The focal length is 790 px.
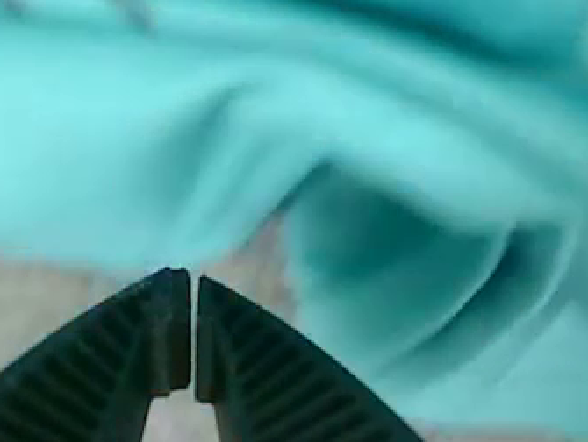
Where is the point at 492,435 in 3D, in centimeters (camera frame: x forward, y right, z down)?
(22.5, 5.2, 5.7)

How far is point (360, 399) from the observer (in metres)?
0.10

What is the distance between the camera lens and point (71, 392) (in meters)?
0.10

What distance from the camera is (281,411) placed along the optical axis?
0.330 feet

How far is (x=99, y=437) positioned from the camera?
0.09 meters

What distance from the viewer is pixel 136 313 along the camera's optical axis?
119 mm

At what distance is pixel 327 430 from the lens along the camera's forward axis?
0.318 feet

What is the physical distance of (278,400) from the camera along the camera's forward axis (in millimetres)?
103

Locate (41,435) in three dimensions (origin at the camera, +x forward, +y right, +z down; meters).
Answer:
(0.092, -0.029, 0.025)

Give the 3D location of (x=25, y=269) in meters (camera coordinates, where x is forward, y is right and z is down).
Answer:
(0.188, -0.064, 0.012)

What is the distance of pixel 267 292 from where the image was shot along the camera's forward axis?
19.6 cm

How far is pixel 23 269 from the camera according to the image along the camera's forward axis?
0.19m

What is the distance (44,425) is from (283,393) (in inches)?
1.17

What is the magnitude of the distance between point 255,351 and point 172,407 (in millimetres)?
108
